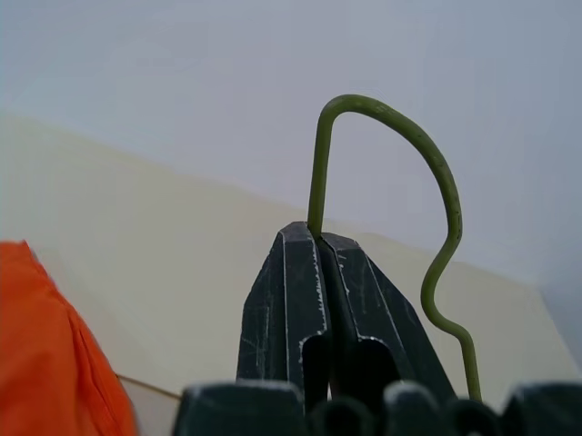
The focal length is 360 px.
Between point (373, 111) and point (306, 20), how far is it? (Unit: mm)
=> Best guess: 470 mm.
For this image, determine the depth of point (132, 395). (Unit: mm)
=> It's about 311 mm away.
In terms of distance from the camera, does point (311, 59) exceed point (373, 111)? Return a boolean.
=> True
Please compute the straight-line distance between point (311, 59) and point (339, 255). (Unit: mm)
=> About 491 mm.
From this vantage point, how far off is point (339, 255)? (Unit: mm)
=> It's roughly 74 mm from the lens.
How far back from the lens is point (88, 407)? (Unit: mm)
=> It's roughly 289 mm from the lens.
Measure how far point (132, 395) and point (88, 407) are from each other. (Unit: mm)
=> Roughly 34 mm in a straight line.
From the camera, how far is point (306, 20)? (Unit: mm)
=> Point (306, 20) sits about 484 mm away.
